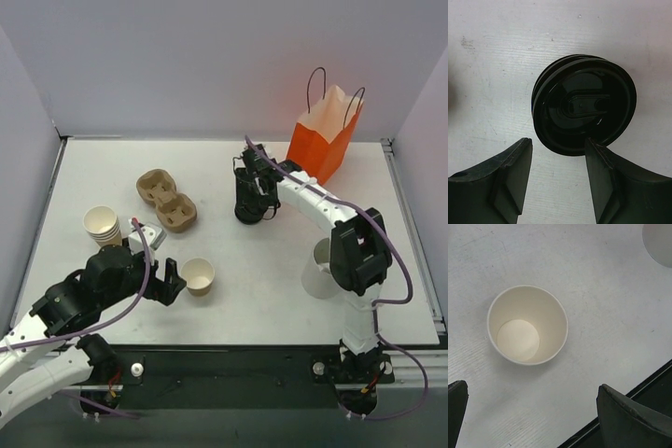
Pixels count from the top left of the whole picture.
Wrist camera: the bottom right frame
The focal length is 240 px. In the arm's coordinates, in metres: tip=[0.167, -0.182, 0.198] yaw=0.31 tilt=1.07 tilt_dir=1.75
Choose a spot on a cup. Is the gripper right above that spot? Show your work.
Cup: pixel (527, 325)
Where the gripper would land: (505, 394)
Offset right in the image ≈ 0.028 m
Offset up in the image ≈ 0.101 m
Image right, in the arm's axes = (cos(yaw), sin(yaw)) = (cos(0.31), sin(0.31)) = (0.952, 0.305)
Image up, in the arm's axes = (-sin(yaw), cos(yaw)) = (-0.305, 0.952)
Move = offset right * image right + offset up * image up = 0.028 * (0.952, 0.305) + 0.101 * (-0.305, 0.952) = (-0.004, 0.105) m
New position = tip + move = (0.167, -0.182) + (-0.004, 0.105) = (0.163, -0.077) m
Length of the move = sqrt((-0.004)^2 + 0.105^2) = 0.105 m
Lined up (within 0.02 m)? 0.105 >= 0.02, so no
